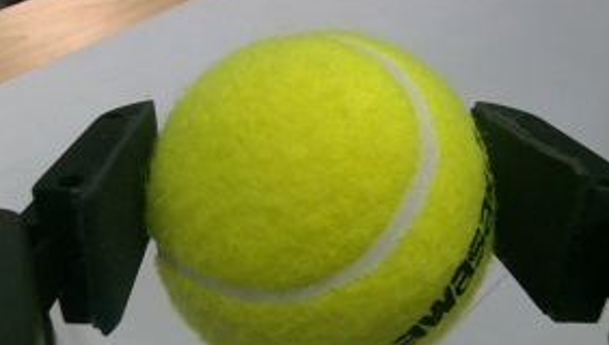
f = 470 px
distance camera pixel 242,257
7.9 cm.
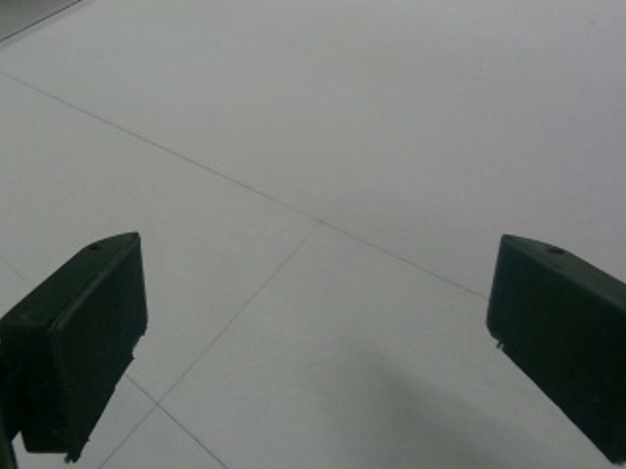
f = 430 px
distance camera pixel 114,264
7.8 cm.
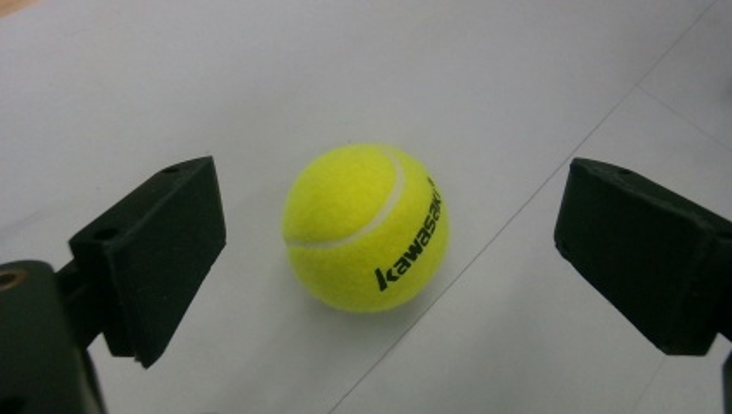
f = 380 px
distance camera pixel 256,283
17.3 cm.
